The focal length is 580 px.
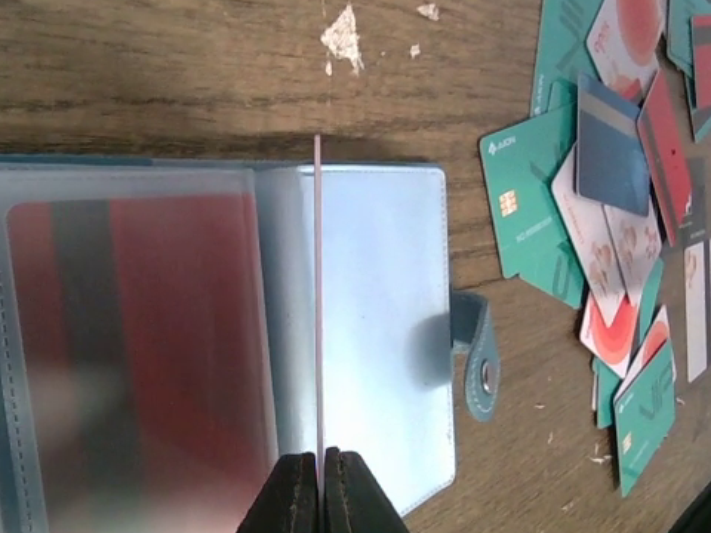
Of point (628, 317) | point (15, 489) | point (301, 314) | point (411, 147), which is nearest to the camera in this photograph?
point (15, 489)

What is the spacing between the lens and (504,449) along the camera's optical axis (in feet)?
0.746

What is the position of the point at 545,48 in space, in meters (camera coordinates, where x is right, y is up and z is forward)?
(0.078, 0.089, 0.243)

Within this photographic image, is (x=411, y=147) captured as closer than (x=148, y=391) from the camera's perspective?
No

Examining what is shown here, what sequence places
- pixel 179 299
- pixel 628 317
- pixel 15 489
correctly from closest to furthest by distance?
pixel 15 489 → pixel 179 299 → pixel 628 317

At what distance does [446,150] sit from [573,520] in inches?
7.31

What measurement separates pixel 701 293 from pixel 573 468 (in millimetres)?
187

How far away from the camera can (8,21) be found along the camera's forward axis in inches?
4.11

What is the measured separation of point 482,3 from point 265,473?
176 mm

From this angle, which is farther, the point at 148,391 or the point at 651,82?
the point at 651,82

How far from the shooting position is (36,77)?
0.354ft

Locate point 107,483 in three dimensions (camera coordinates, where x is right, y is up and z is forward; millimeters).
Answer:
(-46, -40, 103)

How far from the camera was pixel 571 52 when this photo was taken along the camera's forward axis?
25.8 cm

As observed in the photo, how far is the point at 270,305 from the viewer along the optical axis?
13.0cm

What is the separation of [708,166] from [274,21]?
0.353m

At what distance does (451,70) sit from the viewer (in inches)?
7.87

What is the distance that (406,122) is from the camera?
184 millimetres

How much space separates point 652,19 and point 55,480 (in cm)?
34.9

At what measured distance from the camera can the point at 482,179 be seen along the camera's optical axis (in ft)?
0.701

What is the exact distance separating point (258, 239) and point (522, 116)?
146 millimetres

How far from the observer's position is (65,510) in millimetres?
98

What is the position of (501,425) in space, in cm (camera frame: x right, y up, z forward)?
(5.6, -6.1, 22.5)

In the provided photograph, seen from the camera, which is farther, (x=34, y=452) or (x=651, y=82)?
(x=651, y=82)
